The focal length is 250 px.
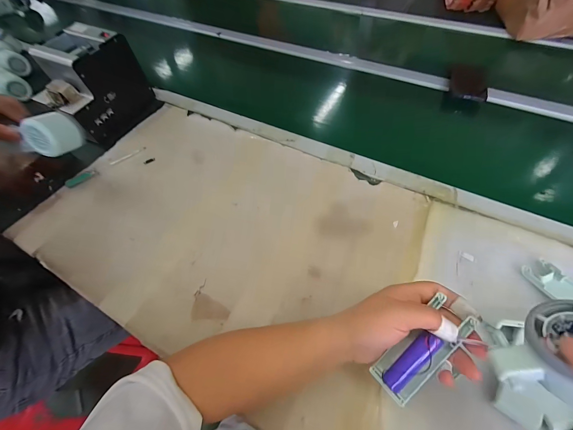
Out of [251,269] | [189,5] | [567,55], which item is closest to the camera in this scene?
[251,269]

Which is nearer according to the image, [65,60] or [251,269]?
[251,269]

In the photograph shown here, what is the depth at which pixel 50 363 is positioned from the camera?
19.81 inches

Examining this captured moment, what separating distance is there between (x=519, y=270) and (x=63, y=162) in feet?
2.552

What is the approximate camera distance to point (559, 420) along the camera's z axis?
0.818 ft

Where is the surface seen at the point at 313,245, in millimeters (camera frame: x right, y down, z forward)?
(42, 48, 379)

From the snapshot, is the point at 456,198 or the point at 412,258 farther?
the point at 456,198

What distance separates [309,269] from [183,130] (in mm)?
407

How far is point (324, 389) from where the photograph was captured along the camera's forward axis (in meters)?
0.287

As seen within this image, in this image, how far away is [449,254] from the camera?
366mm

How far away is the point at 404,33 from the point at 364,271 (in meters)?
1.253

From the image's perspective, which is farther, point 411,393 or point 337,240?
point 337,240

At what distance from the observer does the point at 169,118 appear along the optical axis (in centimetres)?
54.8

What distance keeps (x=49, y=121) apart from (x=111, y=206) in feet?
0.548

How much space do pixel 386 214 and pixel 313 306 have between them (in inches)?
7.57

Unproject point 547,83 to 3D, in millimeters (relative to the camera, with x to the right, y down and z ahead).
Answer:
(762, -385, 721)

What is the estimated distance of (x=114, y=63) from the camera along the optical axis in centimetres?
47.7

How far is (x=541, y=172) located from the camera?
0.591 m

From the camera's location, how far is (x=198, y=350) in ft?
0.849

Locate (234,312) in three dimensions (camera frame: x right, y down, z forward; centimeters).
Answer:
(-7.1, 13.5, 33.9)

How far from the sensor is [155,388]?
0.226m

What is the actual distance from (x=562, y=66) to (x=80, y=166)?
1263mm

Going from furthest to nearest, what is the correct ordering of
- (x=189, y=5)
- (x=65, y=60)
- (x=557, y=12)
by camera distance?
1. (x=189, y=5)
2. (x=557, y=12)
3. (x=65, y=60)
